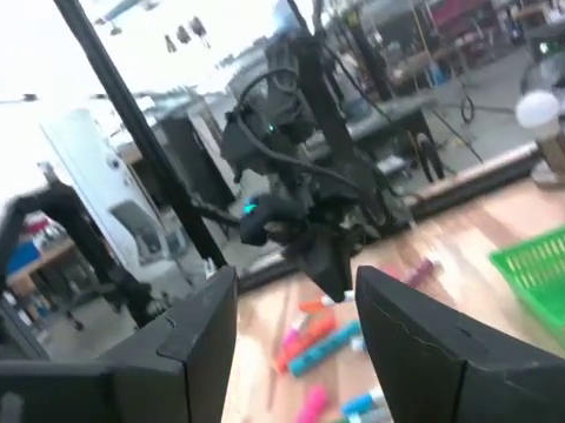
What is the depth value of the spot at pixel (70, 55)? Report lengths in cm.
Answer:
369cm.
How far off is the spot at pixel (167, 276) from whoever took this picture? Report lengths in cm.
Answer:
386cm.
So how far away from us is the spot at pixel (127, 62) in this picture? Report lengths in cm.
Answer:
401cm.
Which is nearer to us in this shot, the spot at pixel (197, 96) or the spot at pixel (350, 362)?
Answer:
The spot at pixel (350, 362).
